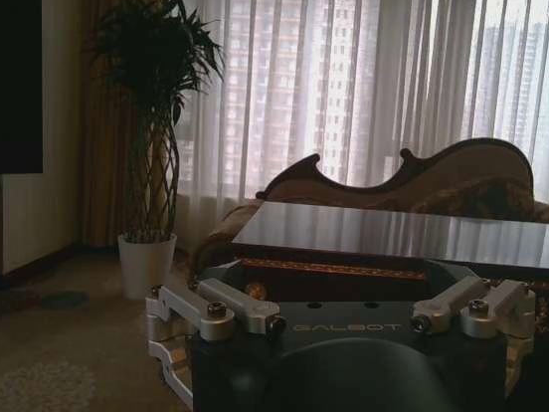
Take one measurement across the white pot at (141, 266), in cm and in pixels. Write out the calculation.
Physical size ≈ 26.0 cm
Edges: (122, 267), (170, 266)
Apparent size = √((170 - 122)² + (267 - 266)²) = 48 px
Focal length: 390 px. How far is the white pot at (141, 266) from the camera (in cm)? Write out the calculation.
Distance from the camera = focal length · physical size / apparent size = 390 · 26.0 / 48 = 211.2 cm
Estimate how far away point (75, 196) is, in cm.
278.0
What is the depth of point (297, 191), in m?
2.31
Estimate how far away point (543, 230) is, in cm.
104.4
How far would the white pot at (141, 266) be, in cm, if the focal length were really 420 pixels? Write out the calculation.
Distance from the camera = focal length · physical size / apparent size = 420 · 26.0 / 48 = 227.5 cm
